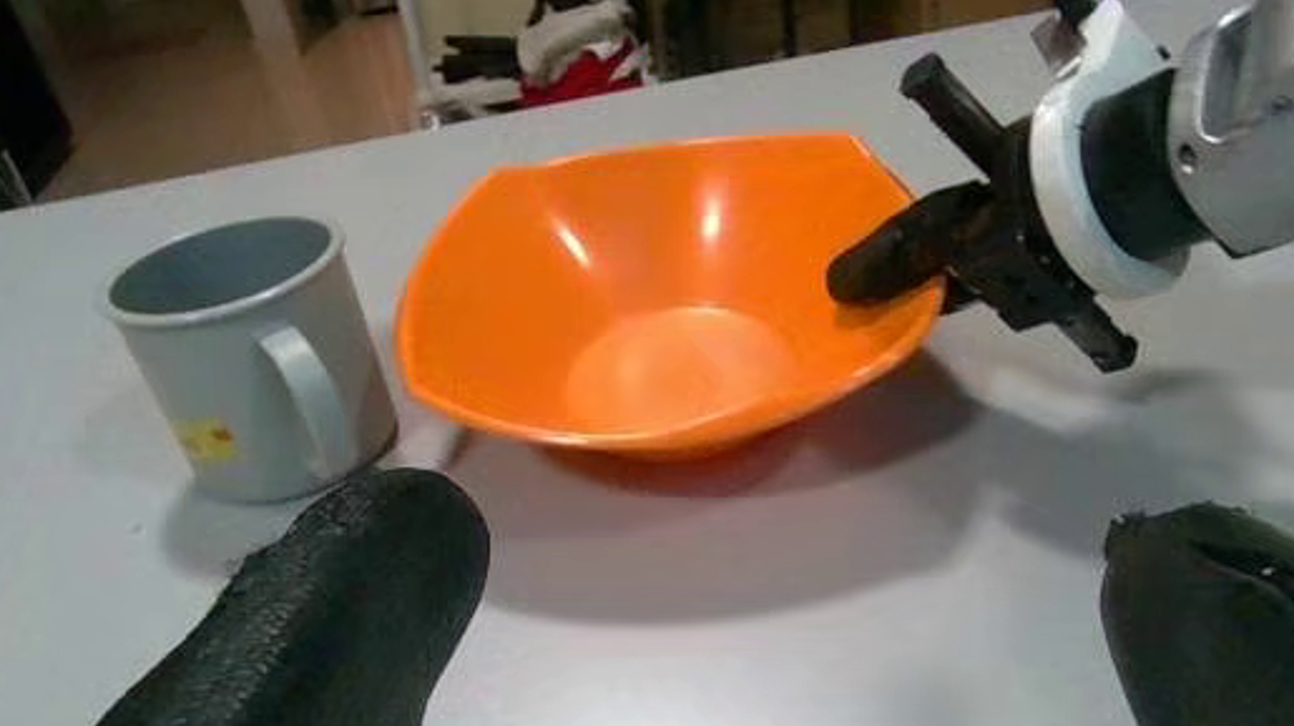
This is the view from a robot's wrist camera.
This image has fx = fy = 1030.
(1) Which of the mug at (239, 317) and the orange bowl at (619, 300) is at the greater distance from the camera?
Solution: The orange bowl is farther.
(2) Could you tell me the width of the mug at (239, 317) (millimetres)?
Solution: About 72 mm across.
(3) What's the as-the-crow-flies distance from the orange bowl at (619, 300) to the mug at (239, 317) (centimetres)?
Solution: The distance is about 15.5 cm.
